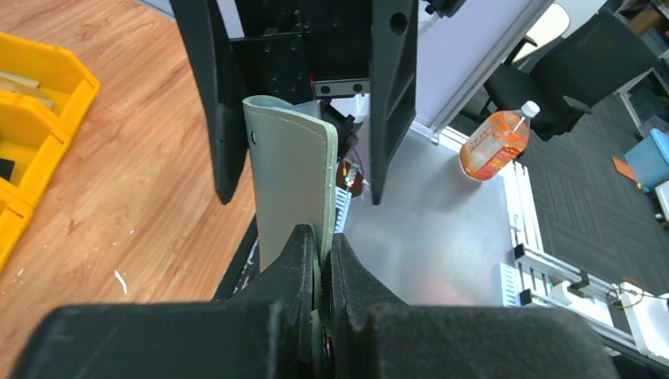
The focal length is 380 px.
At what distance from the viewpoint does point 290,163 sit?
0.150m

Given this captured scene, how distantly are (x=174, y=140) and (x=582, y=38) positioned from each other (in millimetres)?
2518

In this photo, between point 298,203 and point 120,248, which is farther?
point 120,248

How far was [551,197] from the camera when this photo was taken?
8.354 feet

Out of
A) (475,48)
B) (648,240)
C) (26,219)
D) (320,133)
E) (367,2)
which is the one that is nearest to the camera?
(320,133)

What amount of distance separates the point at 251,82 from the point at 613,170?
383.3 cm

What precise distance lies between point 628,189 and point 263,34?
3.785 metres

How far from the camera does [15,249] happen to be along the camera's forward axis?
1.440 ft

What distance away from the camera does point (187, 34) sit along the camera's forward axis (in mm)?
181

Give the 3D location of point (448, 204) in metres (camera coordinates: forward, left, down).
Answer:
(0.815, -0.242, 0.033)

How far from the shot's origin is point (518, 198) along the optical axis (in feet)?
3.024

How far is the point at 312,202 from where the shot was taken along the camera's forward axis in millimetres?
140

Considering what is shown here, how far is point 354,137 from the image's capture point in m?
0.594

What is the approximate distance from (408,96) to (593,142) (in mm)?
3927

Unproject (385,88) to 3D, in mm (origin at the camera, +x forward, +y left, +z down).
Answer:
(172, -23, -46)

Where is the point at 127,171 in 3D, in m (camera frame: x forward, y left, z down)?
(0.556, 0.309, -0.027)

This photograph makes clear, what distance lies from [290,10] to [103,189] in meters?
0.451

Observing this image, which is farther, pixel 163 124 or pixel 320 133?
pixel 163 124

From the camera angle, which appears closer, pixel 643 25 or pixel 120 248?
pixel 120 248

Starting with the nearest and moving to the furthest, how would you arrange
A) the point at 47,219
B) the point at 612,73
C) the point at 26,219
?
the point at 26,219, the point at 47,219, the point at 612,73

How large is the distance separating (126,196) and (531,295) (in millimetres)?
714

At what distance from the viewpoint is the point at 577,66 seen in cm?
221.6

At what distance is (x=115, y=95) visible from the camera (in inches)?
24.73
